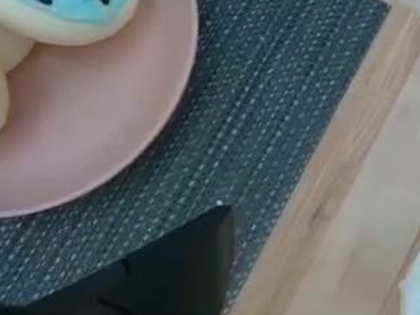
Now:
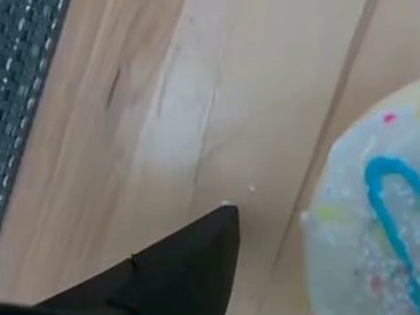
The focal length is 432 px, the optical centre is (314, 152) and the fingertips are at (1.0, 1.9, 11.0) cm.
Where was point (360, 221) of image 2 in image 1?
out of view
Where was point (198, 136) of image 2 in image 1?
[354, 239]
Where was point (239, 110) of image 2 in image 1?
[374, 230]
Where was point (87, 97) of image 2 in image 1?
[304, 214]
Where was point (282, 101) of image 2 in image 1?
[393, 227]
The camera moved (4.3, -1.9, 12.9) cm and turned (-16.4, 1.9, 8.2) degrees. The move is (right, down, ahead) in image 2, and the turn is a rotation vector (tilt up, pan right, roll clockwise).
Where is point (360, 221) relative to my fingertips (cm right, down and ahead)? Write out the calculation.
Same point in image 1: out of view, so can't triangulate
Depth ≈ 7.9 cm
Right of the camera = (x - centre x) * depth / focal length = (360 - 314) * 7.9 / 432 = 0.8 cm
Down from the camera = (y - centre y) * depth / focal length = (221 - 152) * 7.9 / 432 = 1.3 cm
From the fingertips = (right, down, depth) - fingertips = (0.8, 1.3, 7.9) - (1.0, 1.9, 11.0) = (-0.2, -0.6, -3.1) cm
Would the fingertips close on that exact spot? maybe
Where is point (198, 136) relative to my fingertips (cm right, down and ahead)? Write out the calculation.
Same point in image 1: (354, 239)
Lens distortion: small
With the camera's turn undone = (354, 239) rotated by (16.4, -1.9, -8.2) degrees = (342, 109)
Parallax in x = 342 - 198 = 144 px
Pixels from centre = 342 - 314 = 28 px
Depth = (focal length * move right - pixels from centre * move ahead) / parallax = (432 * 4.3 - 28 * 12.9) / 144 = (1857.6 - 361.2) / 144 = 1496.4 / 144 = 10.4 cm
Right of the camera = (x - centre x) * depth / focal length = (198 - 314) * 10.4 / 432 = -2.8 cm
Down from the camera = (y - centre y) * depth / focal length = (136 - 152) * 10.4 / 432 = -0.4 cm
From the fingertips = (right, down, depth) - fingertips = (-2.8, -0.4, 10.4) - (1.0, 1.9, 11.0) = (-3.8, -2.3, -0.6) cm
Would the fingertips close on that exact spot? no
